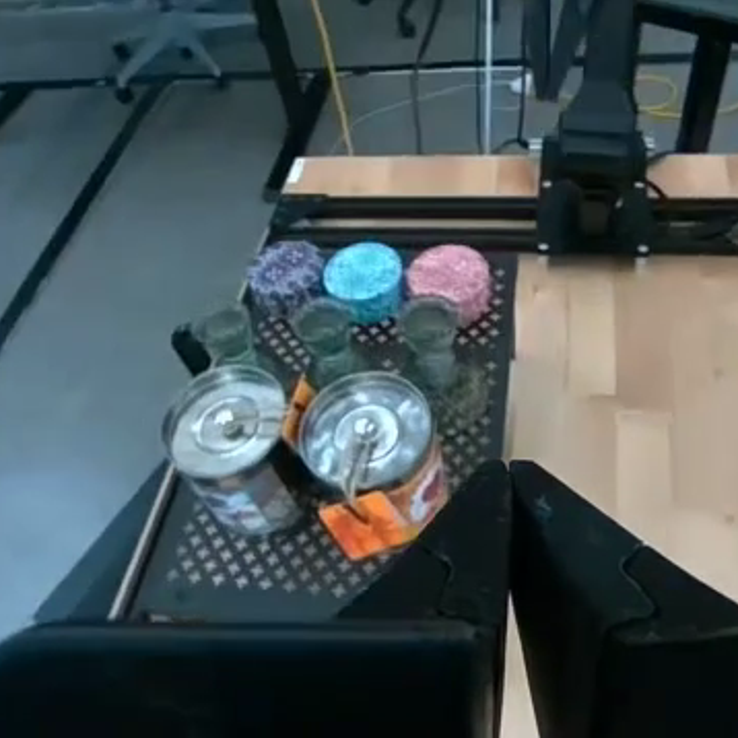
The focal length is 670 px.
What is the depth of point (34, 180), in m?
2.425
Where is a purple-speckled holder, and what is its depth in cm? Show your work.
Pixel: (285, 271)
Edges: (248, 279), (320, 279)
Span in the image = 320 - 248 = 72 px
Real span ≈ 5.8 cm
Distance = focal length · real span / span in the image = 670 · 5.8 / 72 = 54.0 cm
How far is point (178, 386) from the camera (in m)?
1.766
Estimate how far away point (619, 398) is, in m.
0.633
